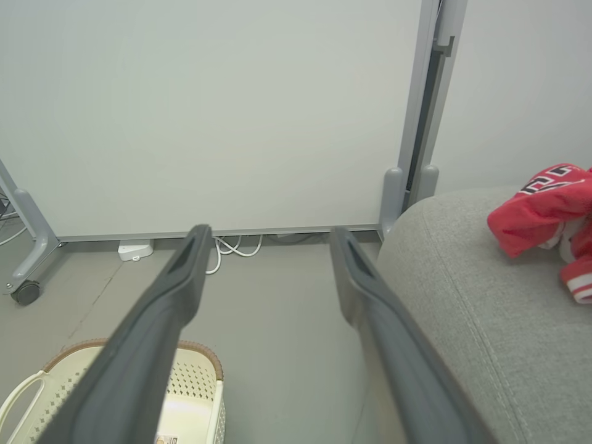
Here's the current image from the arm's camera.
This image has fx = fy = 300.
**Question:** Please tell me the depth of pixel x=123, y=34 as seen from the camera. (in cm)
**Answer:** 52.5

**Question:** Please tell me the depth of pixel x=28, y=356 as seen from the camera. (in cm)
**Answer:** 60.5

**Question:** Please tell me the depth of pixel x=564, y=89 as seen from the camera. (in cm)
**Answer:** 59.7

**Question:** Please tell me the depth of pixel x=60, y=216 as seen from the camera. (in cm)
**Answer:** 77.6

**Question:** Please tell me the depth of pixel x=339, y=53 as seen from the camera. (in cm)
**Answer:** 56.0

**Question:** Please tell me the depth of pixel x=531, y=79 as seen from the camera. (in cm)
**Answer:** 58.8

